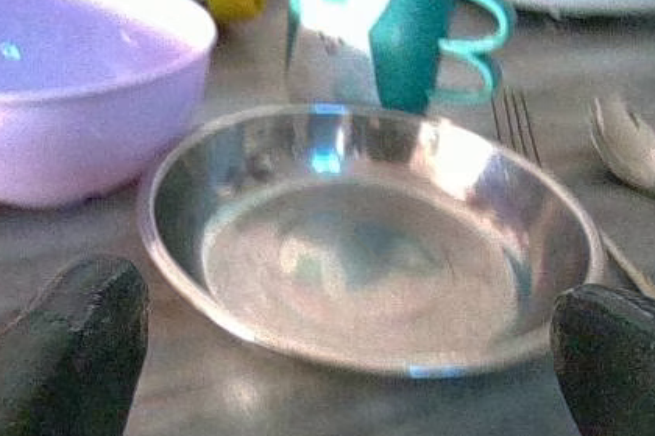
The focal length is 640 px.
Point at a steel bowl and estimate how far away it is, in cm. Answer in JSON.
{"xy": [368, 240], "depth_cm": 24.7}
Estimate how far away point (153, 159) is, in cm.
24.0
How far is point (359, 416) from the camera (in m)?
0.18
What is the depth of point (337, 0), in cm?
26.6
